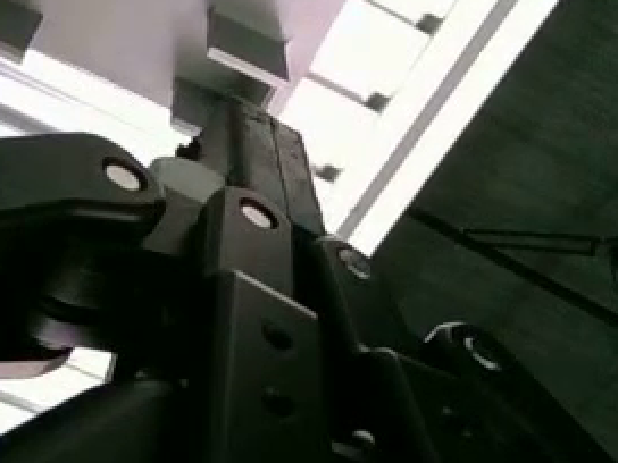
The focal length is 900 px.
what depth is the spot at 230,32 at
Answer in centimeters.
34.8 cm

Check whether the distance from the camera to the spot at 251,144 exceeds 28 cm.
no

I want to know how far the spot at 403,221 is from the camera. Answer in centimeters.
139.0 cm

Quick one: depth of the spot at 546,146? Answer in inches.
53.9 in

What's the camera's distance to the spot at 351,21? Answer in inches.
14.7 in

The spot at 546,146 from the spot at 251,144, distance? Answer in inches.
50.0 in

